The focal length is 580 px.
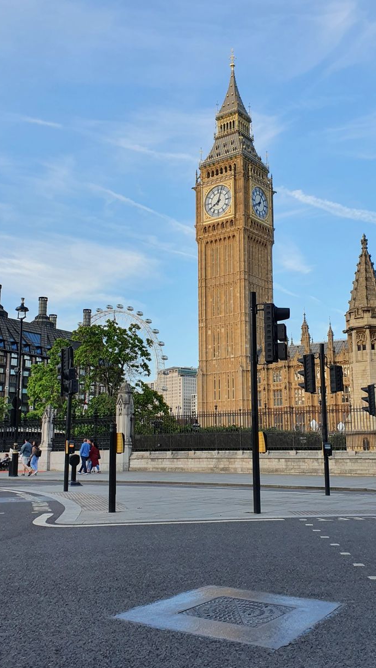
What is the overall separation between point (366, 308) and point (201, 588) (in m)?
27.2

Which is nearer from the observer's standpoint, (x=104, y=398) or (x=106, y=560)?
(x=106, y=560)

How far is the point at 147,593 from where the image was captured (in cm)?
473

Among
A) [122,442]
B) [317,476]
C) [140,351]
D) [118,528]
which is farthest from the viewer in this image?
[140,351]

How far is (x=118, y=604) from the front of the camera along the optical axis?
4411 millimetres

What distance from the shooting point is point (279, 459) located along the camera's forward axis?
27485 millimetres

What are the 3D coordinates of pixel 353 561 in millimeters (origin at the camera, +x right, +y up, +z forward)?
(1770, -2438, 6154)

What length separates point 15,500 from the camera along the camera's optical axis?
13.8 m

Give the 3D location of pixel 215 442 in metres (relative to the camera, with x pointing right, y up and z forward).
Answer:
(1.45, -5.71, 30.33)

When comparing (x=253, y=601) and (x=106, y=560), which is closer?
(x=253, y=601)

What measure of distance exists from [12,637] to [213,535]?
4598 mm

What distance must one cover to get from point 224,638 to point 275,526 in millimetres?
5639

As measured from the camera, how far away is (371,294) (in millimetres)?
30301

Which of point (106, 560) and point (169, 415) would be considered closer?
point (106, 560)

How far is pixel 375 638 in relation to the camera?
3.63m

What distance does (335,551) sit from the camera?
670 centimetres

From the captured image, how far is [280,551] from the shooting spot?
264 inches

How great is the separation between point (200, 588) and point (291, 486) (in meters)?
15.1

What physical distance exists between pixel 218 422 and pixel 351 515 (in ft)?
84.0

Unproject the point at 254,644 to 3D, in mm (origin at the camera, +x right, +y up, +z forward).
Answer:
(405, -1877, 3466)

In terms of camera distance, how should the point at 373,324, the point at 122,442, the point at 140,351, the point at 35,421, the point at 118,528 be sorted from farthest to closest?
the point at 140,351 > the point at 35,421 > the point at 373,324 > the point at 122,442 > the point at 118,528

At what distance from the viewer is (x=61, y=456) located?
32.5m

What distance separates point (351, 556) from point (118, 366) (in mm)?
37820
